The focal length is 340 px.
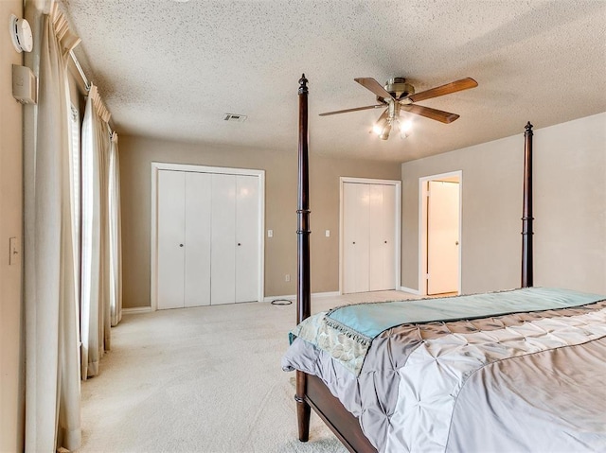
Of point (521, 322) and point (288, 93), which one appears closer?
point (521, 322)

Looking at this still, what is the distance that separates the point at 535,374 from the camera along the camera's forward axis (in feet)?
3.39

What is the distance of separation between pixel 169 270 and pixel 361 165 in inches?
138

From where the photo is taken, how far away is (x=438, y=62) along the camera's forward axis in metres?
2.37

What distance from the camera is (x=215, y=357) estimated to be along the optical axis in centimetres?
306

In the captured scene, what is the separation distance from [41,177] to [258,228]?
146 inches

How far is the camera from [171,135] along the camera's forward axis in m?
4.40

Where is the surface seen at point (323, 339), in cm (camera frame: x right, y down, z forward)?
(10, 55, 166)

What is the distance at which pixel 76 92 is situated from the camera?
2604 mm

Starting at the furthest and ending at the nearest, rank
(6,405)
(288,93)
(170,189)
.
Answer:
1. (170,189)
2. (288,93)
3. (6,405)

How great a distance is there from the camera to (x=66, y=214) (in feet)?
5.94

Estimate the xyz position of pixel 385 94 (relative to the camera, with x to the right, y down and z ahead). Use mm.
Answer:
(570, -912, 2350)

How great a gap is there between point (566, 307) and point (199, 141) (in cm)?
433

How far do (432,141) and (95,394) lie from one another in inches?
177

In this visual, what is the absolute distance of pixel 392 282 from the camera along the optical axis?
6.21 m

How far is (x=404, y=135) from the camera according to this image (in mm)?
2992

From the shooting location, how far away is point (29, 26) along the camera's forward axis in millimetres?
1517

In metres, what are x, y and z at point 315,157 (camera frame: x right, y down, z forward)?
(0.21, -1.12, 5.55)

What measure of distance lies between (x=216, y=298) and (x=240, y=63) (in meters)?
3.54

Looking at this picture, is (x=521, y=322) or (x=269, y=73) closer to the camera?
(x=521, y=322)

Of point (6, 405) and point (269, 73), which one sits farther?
point (269, 73)

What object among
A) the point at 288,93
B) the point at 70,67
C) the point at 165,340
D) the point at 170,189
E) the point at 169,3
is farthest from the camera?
the point at 170,189

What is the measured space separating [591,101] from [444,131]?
1.36m
